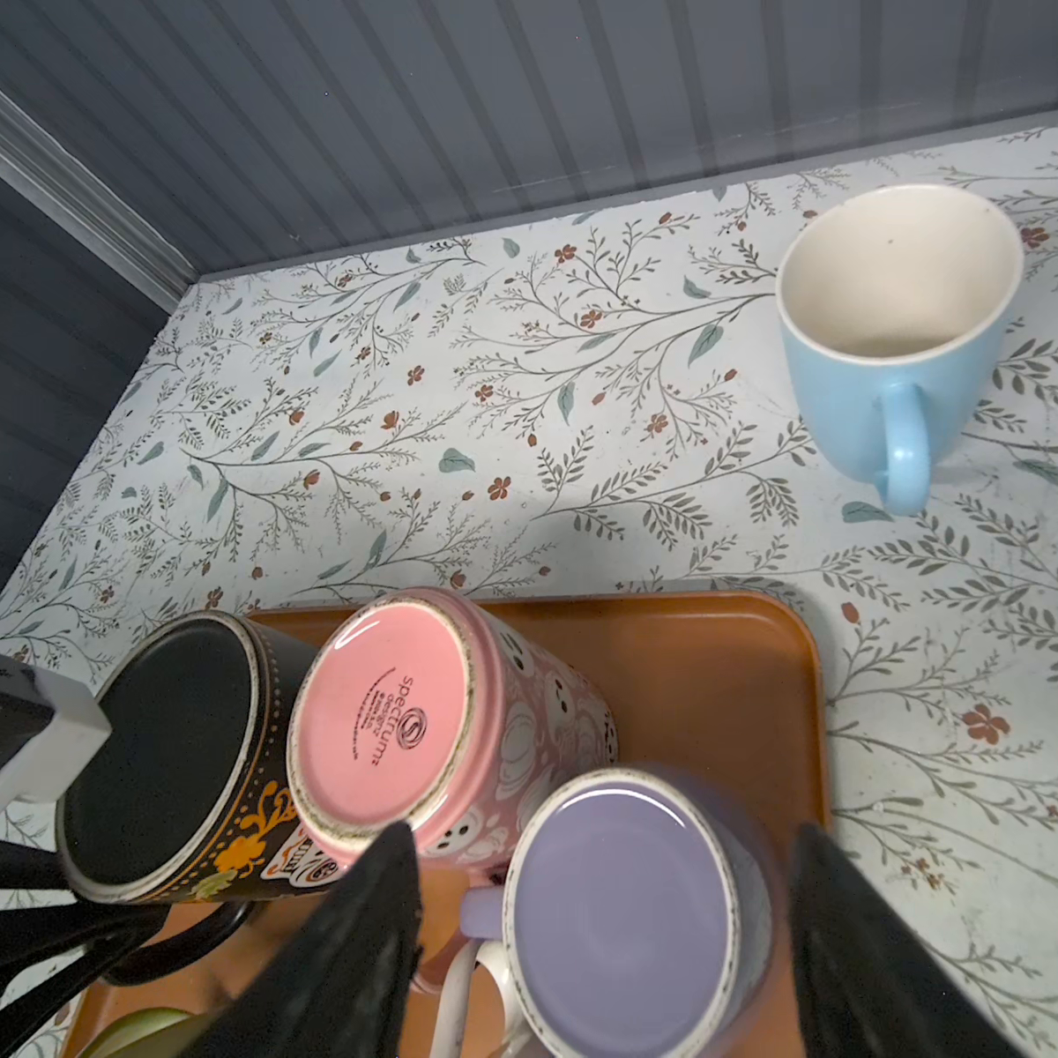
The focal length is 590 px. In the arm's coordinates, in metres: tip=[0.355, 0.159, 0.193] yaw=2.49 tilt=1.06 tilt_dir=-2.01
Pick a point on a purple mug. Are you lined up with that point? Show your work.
Purple mug: pixel (624, 931)
Where the gripper would land if it went straight down: (709, 876)
Gap right in the picture ≈ -0.027 m
Gap up in the picture ≈ -0.012 m
Picture right, in the arm's axes = (cos(yaw), sin(yaw)) = (cos(2.49), sin(2.49)) = (-0.795, 0.606)
Picture up, in the arm's axes = (-sin(yaw), cos(yaw)) = (-0.606, -0.795)
Move = gap right × picture right + gap up × picture up = -0.027 × (-0.795, 0.606) + (-0.012) × (-0.606, -0.795) = (0.029, -0.007) m
New position = tip + move = (0.355, 0.159) + (0.029, -0.007) = (0.384, 0.152) m
Length of the move = √(0.029² + (-0.007)²) = 0.030 m
Lined up (within 0.02 m)? 0.030 ≥ 0.02, so no
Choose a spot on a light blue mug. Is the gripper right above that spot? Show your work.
Light blue mug: pixel (900, 270)
Where the gripper would land if it went straight down: (709, 876)
Gap right in the picture ≈ 0.104 m
Gap up in the picture ≈ 0.213 m
Picture right, in the arm's axes = (cos(yaw), sin(yaw)) = (cos(2.49), sin(2.49)) = (-0.795, 0.606)
Picture up, in the arm's axes = (-sin(yaw), cos(yaw)) = (-0.606, -0.795)
Move = gap right × picture right + gap up × picture up = 0.104 × (-0.795, 0.606) + 0.213 × (-0.606, -0.795) = (-0.212, -0.106) m
New position = tip + move = (0.355, 0.159) + (-0.212, -0.106) = (0.143, 0.053) m
Length of the move = √((-0.212)² + (-0.106)²) = 0.237 m
Lined up (within 0.02 m)? 0.237 ≥ 0.02, so no
